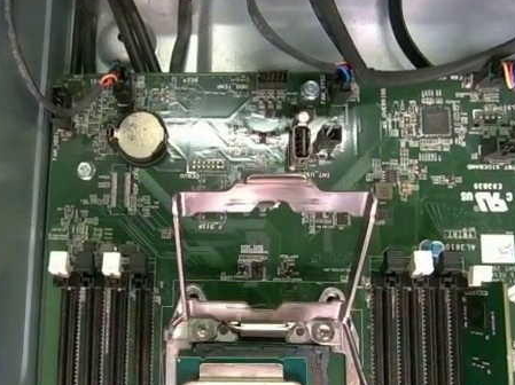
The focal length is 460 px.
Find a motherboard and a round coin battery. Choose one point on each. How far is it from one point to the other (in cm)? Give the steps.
Motherboard: pixel (437, 180), depth ~ 18.5 cm
Round coin battery: pixel (143, 134), depth ~ 18.7 cm
Gap across the image ~ 12.2 cm
Depth gap = 18.7 - 18.5 = 0.2 cm
Straight-line distance = sqrt(gap across the image**2 + depth gap**2) = sqrt(12.2**2 + 0.2**2) = 12.2 cm
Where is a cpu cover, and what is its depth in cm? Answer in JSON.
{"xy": [275, 195], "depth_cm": 13.6}
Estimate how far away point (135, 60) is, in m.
0.21
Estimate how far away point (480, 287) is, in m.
0.16
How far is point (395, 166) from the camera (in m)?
0.19
